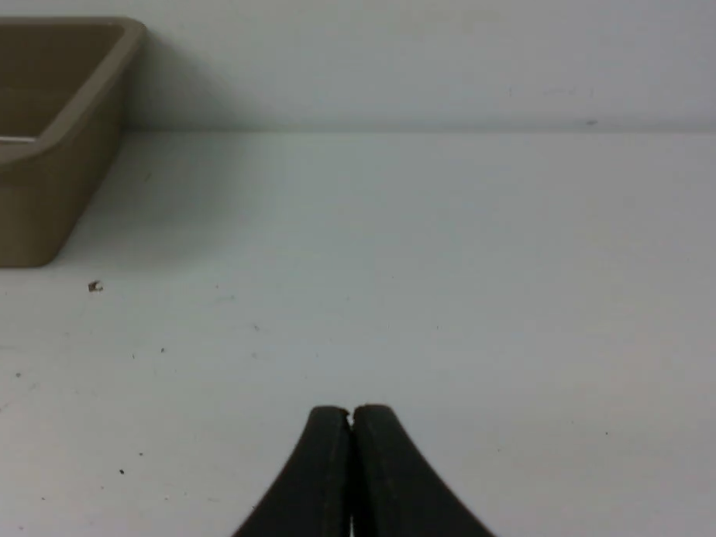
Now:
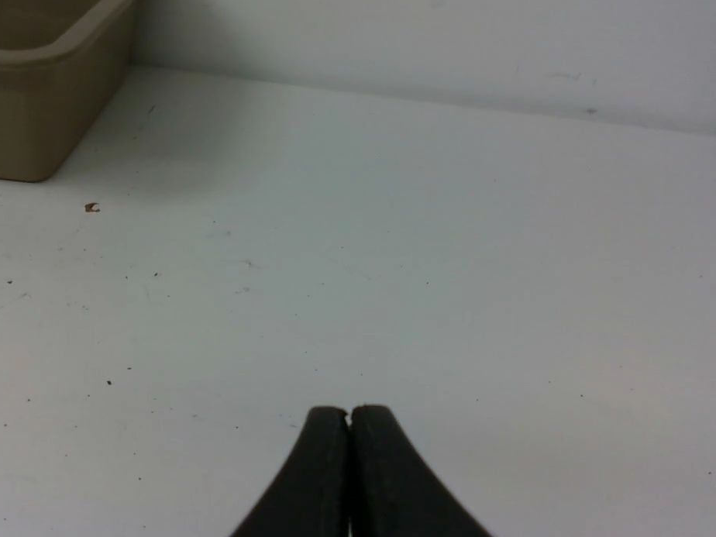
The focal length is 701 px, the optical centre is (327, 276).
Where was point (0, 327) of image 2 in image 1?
[10, 424]
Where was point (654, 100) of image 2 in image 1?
[654, 107]
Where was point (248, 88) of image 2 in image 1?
[243, 142]
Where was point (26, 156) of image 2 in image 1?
[26, 243]
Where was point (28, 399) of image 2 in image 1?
[41, 499]
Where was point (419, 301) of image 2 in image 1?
[429, 350]
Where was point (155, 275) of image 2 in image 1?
[161, 351]
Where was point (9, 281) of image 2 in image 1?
[17, 374]
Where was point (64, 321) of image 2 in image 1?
[73, 411]
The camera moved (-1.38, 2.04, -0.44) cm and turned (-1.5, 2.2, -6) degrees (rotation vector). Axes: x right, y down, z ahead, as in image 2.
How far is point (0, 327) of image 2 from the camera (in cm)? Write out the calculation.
Match in image 1: (10, 424)
Lens distortion: small
With the camera's turn undone = (10, 424) rotated by (1.5, -2.2, 6) degrees = (-35, 372)
Shift in y = 372 - 327 = 45 px
Pixels from centre = 372 - 276 = 96 px
Depth = (focal length * move down - pixels from centre * move ahead) / shift = (701 * 2.04 - 96 * (-0.44)) / 45 = (1430.04 - (-42.24)) / 45 = 1472.28 / 45 = 32.7 cm
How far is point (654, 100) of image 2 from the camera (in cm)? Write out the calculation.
Match in image 1: (654, 107)
Lens distortion: small
With the camera's turn undone = (654, 107) rotated by (1.5, -2.2, 6) degrees = (640, 124)
Shift in y = 124 - 100 = 24 px
Pixels from centre = 124 - 276 = -152 px
Depth = (focal length * move down - pixels from centre * move ahead) / shift = (701 * 2.04 - (-152) * (-0.44)) / 24 = (1430.04 - 66.88) / 24 = 1363.16 / 24 = 56.8 cm
